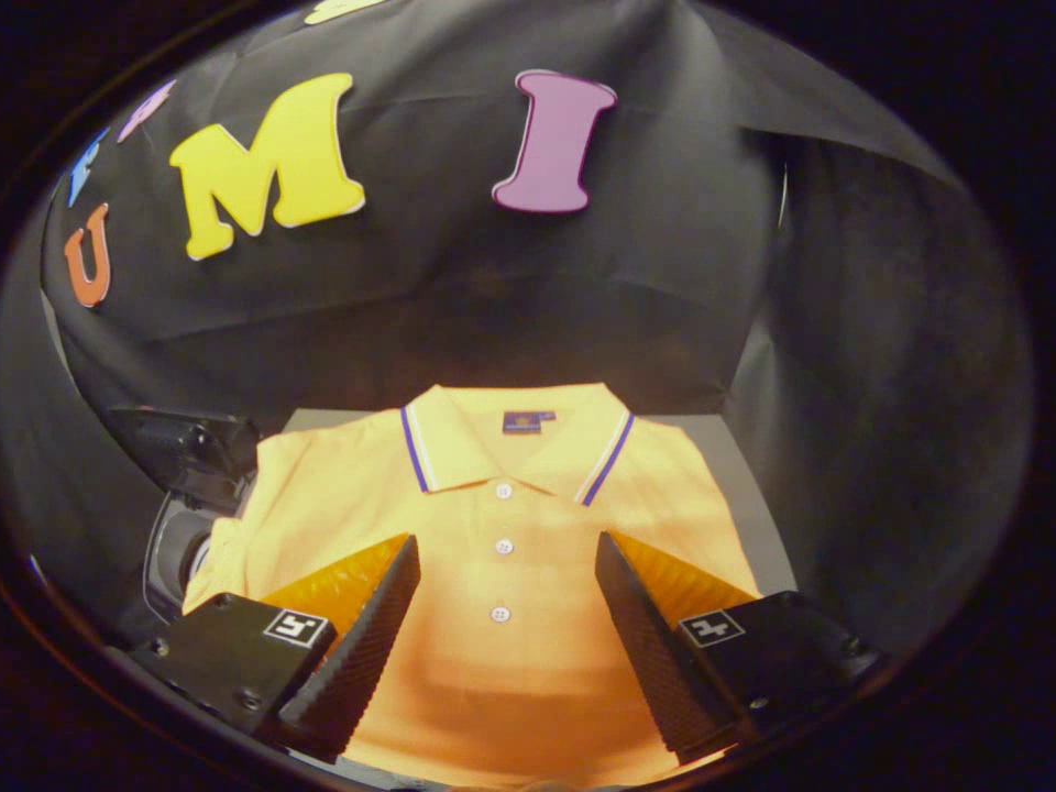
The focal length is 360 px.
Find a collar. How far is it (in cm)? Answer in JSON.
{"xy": [565, 469], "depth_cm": 18.9}
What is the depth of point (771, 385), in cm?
44.6
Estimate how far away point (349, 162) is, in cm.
35.2
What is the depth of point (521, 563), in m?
0.148
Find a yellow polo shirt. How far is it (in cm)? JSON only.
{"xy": [345, 487], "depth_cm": 19.1}
